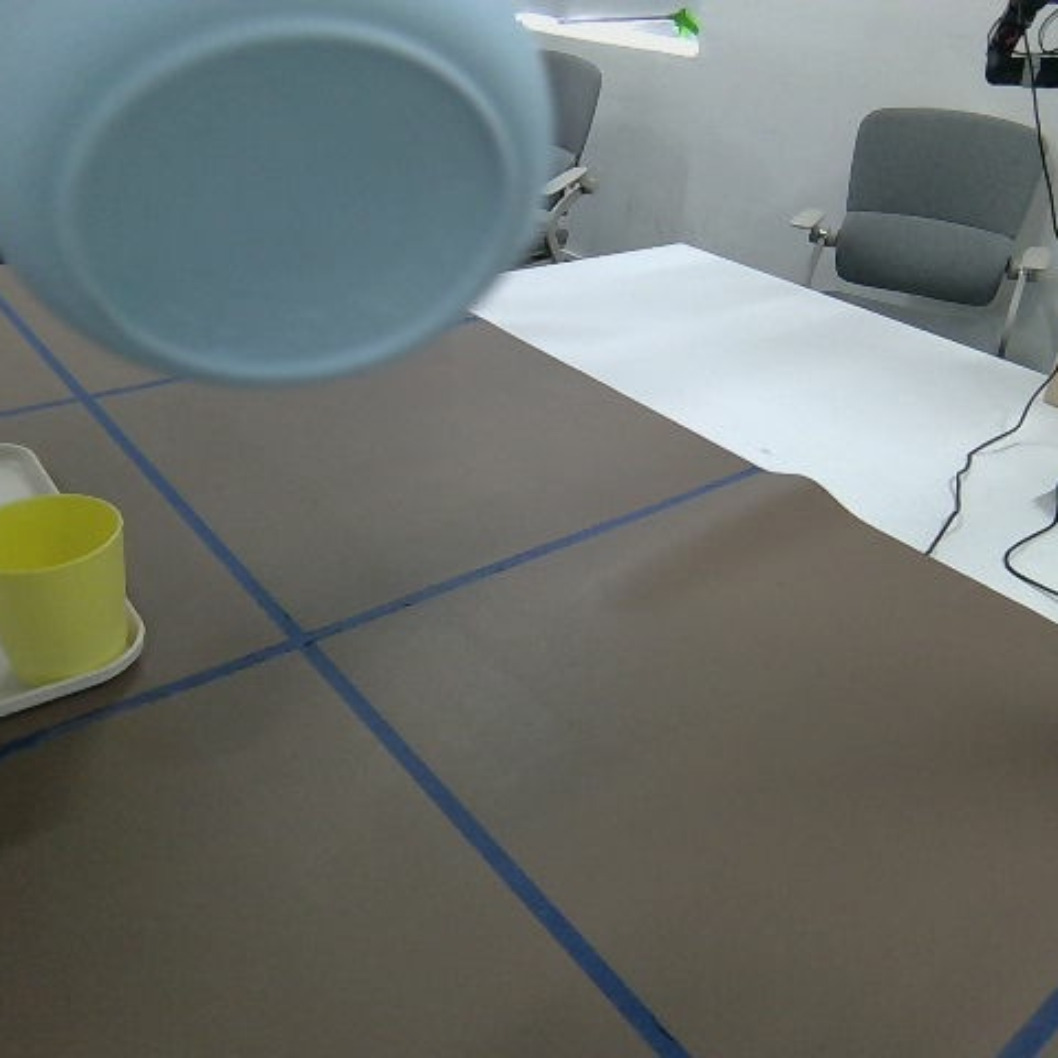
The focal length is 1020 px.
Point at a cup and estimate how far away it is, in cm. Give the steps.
Pixel: (12, 552)
Edge pixels: (24, 502), (99, 666)
Apparent size = √((99 − 24)² + (666 − 502)²) = 180 px
Physical size ≈ 9.7 cm
Depth = focal length × physical size ÷ apparent size = 1020 × 9.7 ÷ 180 = 55.0 cm
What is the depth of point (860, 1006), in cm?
41.6
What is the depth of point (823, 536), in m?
0.73
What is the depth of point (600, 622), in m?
0.63
